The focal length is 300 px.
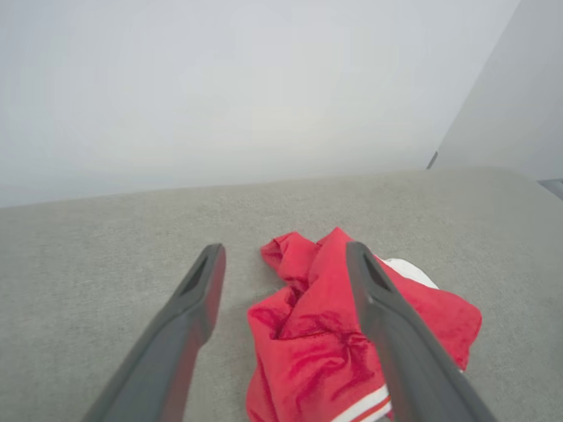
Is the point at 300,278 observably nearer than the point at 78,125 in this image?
Yes

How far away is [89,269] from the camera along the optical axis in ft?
1.00

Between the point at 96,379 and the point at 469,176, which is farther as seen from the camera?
the point at 469,176

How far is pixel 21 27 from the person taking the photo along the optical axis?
0.33 metres

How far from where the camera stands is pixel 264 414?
206 millimetres

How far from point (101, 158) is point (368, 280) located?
0.52 m

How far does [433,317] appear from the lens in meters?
0.23

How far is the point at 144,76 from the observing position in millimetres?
418

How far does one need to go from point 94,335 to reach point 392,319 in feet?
0.92

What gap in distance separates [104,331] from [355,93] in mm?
522

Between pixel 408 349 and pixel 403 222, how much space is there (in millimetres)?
349

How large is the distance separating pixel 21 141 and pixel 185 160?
0.23m

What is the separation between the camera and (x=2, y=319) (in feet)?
0.87

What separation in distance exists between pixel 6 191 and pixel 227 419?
49.5 centimetres

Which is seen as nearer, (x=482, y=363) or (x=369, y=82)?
(x=482, y=363)

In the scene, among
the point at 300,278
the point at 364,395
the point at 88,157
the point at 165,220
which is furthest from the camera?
the point at 88,157

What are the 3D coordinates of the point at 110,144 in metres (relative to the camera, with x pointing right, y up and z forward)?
(-0.266, 0.104, 0.472)

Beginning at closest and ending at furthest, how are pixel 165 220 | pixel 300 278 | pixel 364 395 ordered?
pixel 364 395 < pixel 300 278 < pixel 165 220

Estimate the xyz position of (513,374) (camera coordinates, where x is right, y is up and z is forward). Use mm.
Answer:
(221, -157, 278)

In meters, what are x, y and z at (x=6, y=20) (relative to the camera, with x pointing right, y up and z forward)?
(-0.311, 0.216, 0.323)

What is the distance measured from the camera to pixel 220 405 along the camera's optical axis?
0.24 meters

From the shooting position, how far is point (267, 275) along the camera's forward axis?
31.3 centimetres

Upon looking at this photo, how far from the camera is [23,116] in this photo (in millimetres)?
403
